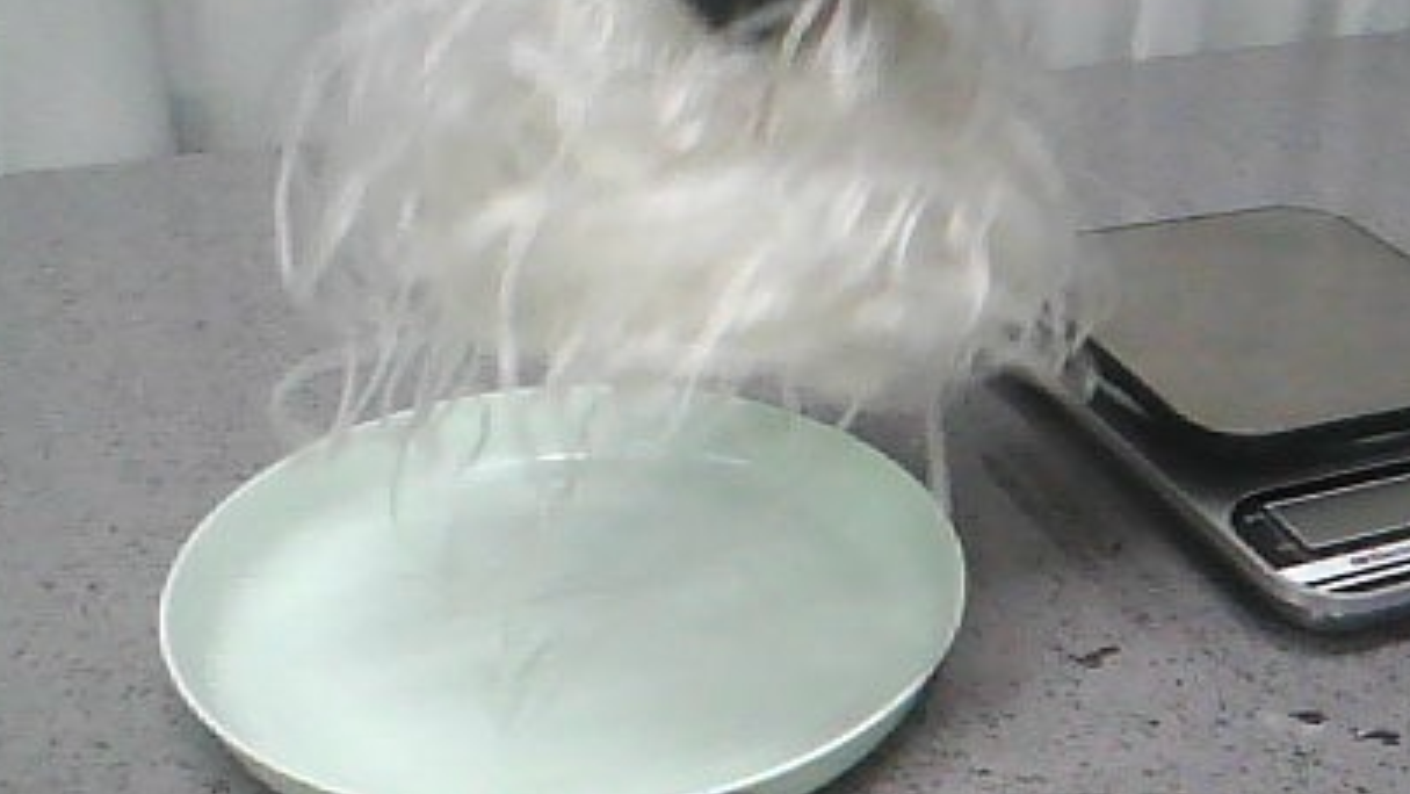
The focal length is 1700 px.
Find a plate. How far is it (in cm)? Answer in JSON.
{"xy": [523, 625], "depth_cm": 41.3}
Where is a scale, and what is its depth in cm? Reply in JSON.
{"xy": [1376, 444], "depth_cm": 47.3}
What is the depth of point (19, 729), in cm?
37.6
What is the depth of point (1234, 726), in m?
0.400
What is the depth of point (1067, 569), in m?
0.452
